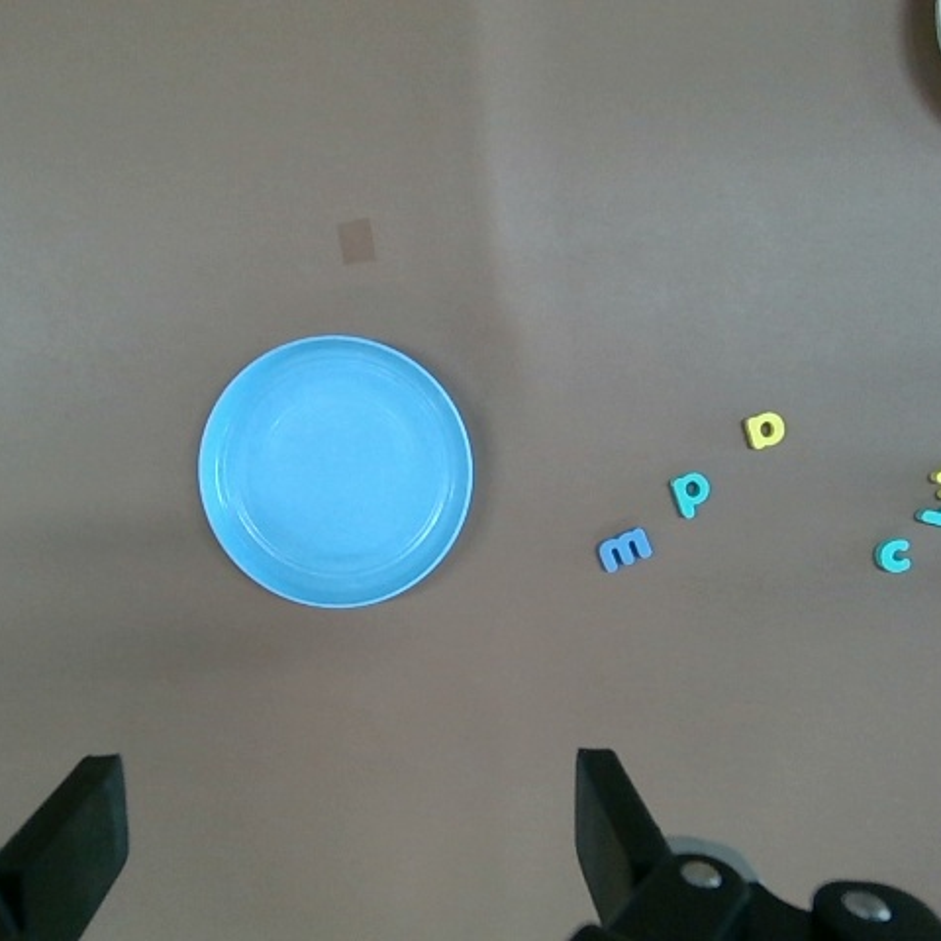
The real-world width of the blue plate is close to 197 mm.
Along the camera's viewing axis, the blue plate is 563 mm out.
